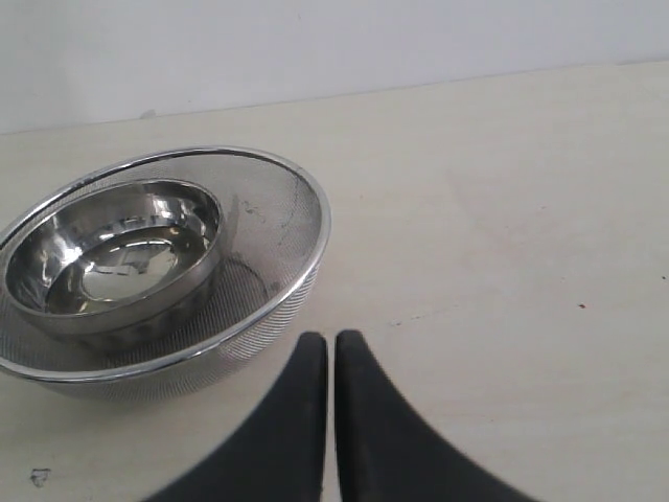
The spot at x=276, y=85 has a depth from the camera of 66cm.
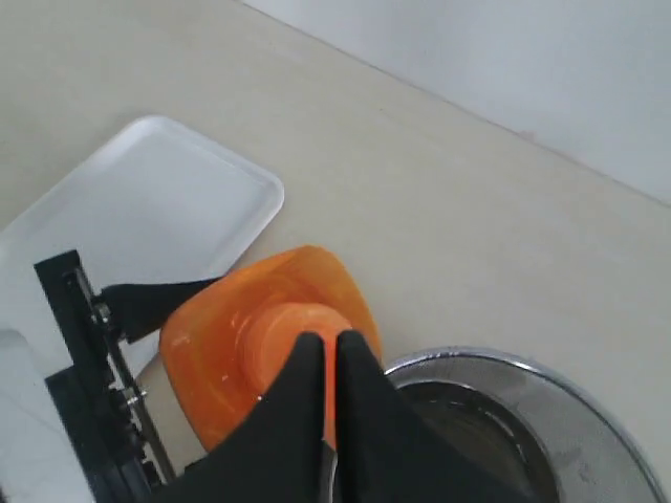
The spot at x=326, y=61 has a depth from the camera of 63cm.
